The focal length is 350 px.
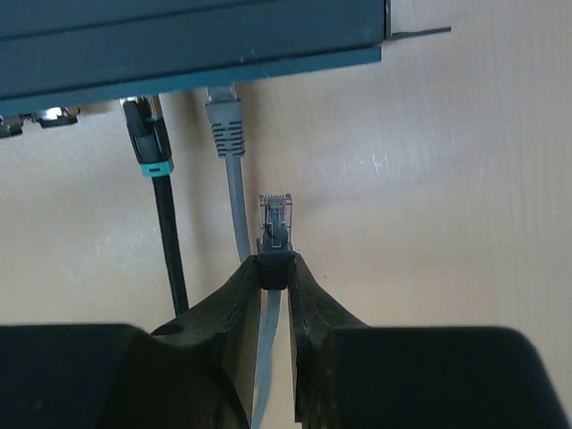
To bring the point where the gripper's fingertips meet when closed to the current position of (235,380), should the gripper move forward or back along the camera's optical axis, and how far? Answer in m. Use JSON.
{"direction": "back", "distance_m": 0.077}

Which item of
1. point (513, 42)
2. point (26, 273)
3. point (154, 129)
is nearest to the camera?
point (154, 129)

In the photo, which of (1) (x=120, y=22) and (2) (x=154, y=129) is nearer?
(1) (x=120, y=22)

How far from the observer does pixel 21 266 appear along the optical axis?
0.611 ft

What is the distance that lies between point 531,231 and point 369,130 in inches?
4.51

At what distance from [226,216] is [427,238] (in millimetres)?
110

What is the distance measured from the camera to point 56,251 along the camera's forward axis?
0.603 ft

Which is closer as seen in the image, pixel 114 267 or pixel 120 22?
pixel 120 22

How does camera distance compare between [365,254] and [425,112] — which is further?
[365,254]

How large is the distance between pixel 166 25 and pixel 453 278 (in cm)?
19.4

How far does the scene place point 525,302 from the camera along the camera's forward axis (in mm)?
220

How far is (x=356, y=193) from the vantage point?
0.180 metres

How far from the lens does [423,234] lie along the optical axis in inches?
7.61

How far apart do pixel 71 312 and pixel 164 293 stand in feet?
0.185

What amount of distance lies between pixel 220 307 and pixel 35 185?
0.137 metres

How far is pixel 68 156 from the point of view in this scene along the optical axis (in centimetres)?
16.4

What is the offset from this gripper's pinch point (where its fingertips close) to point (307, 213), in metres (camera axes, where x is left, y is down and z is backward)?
(-0.016, -0.021, -0.034)

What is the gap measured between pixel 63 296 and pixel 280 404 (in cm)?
15.7

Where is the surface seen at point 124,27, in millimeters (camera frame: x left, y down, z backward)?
(49, -57, -104)

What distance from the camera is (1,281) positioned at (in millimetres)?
189

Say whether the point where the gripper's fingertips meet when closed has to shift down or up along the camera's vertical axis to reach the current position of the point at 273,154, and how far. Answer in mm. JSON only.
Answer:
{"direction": "up", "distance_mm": 49}

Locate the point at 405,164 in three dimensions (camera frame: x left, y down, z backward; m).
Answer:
(-0.058, -0.026, -0.175)

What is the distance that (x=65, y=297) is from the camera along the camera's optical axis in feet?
0.643

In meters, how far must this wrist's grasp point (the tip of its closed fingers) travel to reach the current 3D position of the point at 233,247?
0.047

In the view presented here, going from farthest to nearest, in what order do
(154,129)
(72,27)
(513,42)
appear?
1. (513,42)
2. (154,129)
3. (72,27)

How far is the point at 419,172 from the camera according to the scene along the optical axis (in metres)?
0.178

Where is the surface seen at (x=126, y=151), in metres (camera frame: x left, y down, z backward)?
(0.075, -0.031, -0.164)
